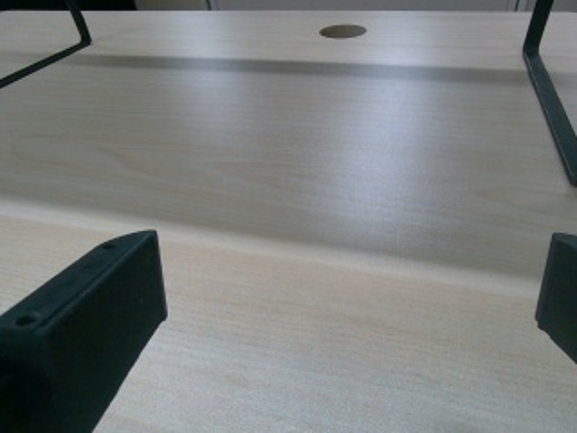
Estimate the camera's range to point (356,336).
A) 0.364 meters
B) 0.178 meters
B
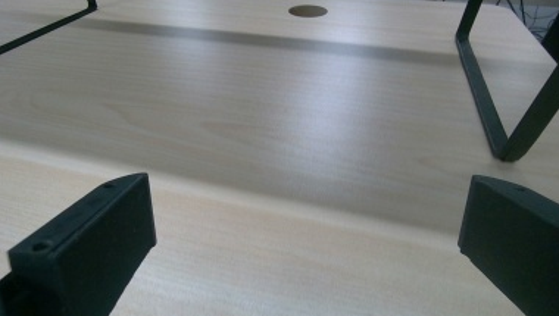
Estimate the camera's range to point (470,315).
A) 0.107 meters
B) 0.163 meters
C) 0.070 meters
B
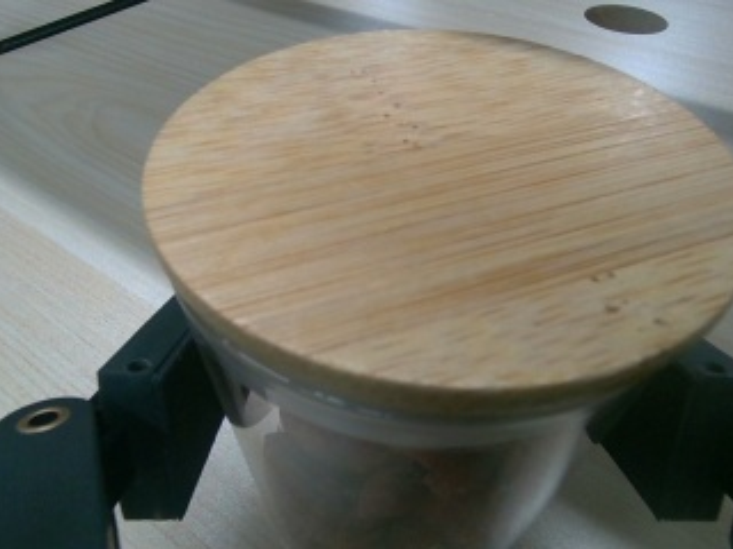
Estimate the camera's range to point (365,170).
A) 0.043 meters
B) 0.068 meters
B
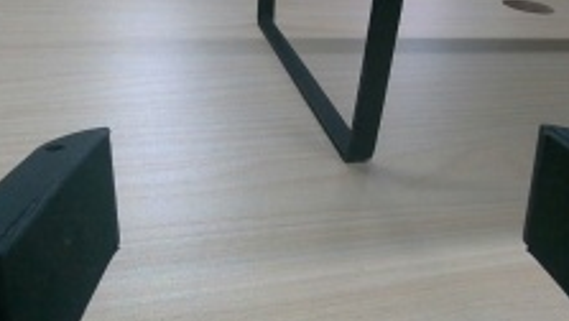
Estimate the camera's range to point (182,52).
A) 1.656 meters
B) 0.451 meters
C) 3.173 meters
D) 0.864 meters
B
